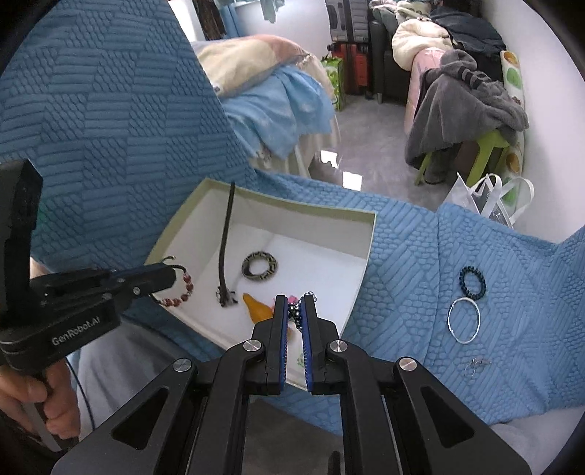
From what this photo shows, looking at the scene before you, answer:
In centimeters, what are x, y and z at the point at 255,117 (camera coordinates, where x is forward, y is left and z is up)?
(39.8, 7.0, 25.4)

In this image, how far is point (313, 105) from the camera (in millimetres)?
546

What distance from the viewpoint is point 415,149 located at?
749mm

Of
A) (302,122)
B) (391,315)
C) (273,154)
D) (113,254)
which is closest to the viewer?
(113,254)

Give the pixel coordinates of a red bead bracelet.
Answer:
(181, 292)

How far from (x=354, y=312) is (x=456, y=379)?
0.605 ft

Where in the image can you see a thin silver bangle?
(463,320)

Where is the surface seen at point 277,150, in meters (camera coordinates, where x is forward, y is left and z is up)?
(0.510, 0.031, 0.225)

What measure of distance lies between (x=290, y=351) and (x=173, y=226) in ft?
0.746

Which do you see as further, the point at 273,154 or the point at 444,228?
the point at 273,154

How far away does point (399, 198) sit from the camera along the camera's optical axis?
2.793ft

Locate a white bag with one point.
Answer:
(490, 197)

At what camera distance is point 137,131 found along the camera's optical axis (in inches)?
8.10

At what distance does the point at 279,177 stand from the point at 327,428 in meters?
0.422

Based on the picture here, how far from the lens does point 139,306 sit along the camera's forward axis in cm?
25.0

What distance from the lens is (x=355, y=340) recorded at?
254 mm

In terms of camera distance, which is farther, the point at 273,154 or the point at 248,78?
the point at 273,154

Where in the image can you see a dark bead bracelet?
(472, 281)

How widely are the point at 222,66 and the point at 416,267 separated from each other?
0.499 metres

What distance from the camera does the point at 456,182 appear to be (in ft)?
1.707

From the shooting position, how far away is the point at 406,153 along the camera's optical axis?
818 millimetres
